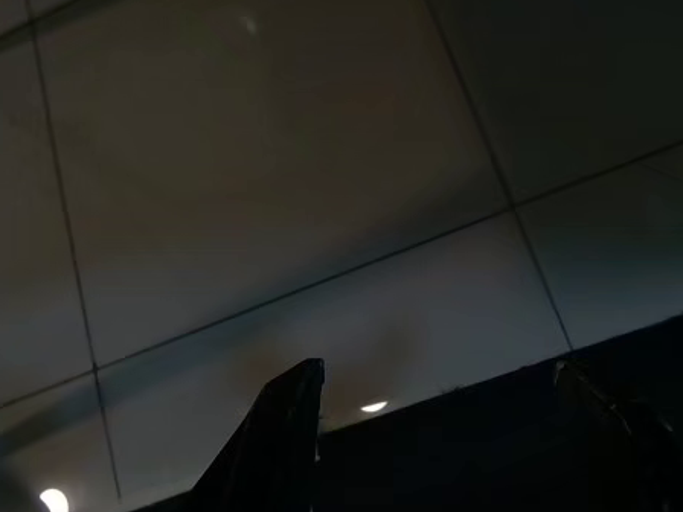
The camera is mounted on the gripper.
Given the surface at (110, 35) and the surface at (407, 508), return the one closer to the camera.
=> the surface at (407, 508)
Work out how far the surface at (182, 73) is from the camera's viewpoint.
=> about 84 centimeters
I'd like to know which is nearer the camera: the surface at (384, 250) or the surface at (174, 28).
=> the surface at (384, 250)
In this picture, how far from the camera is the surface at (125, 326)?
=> about 78 centimeters
